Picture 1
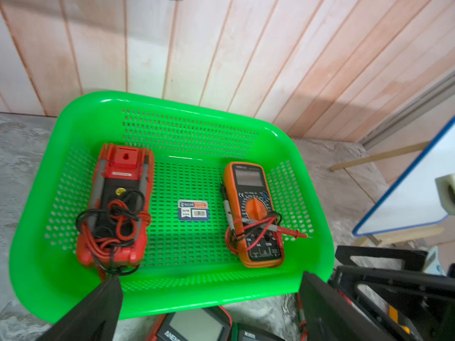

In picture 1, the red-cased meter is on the left.
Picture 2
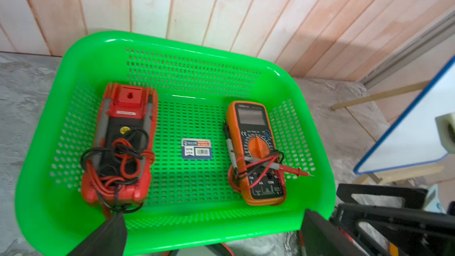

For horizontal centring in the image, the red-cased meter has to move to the right.
